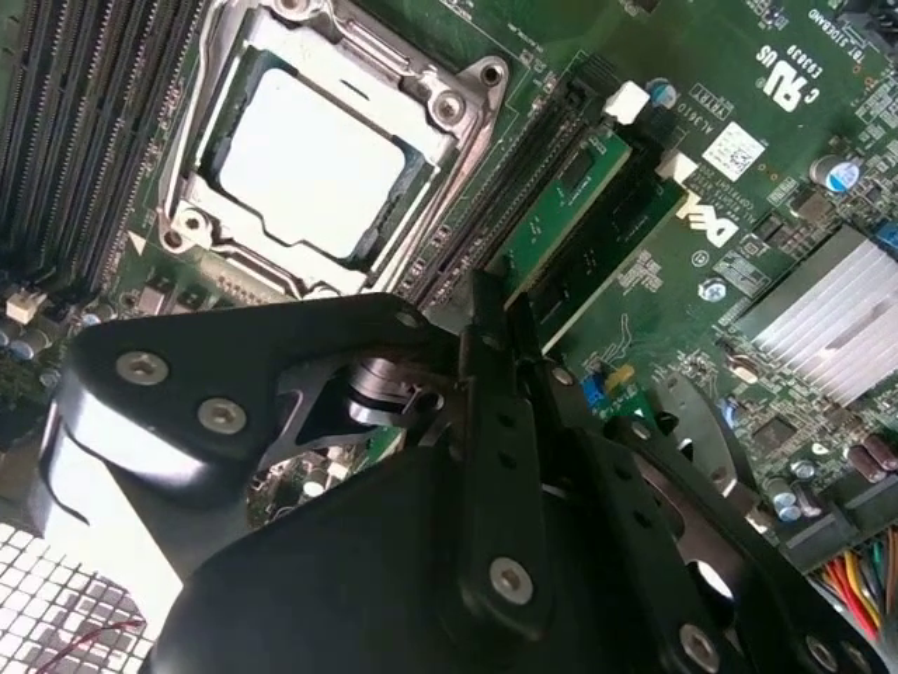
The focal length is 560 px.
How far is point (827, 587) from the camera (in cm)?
19.9
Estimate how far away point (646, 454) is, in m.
0.12
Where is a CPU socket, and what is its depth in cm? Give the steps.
Location: (329, 143)
Opposite edges: (189, 103), (455, 199)
Size in the image = √((455 − 189)² + (199 − 103)²) = 283 px
Physical size ≈ 7.7 cm
Depth = focal length × physical size / size in the image = 560 × 7.7 / 283 = 15.2 cm
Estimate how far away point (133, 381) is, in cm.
7.2
